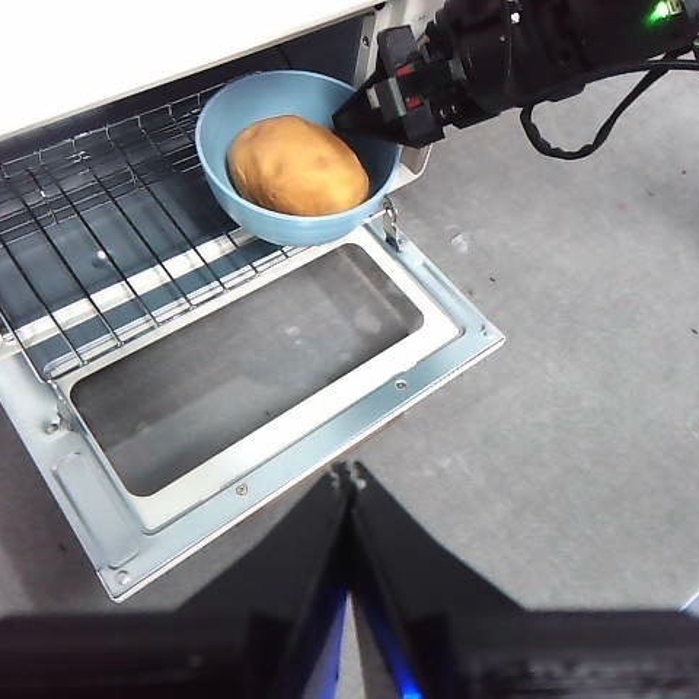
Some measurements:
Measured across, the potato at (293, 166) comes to 85 mm.
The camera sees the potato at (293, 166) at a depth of 399 mm.
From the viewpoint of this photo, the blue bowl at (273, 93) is 427 mm away.
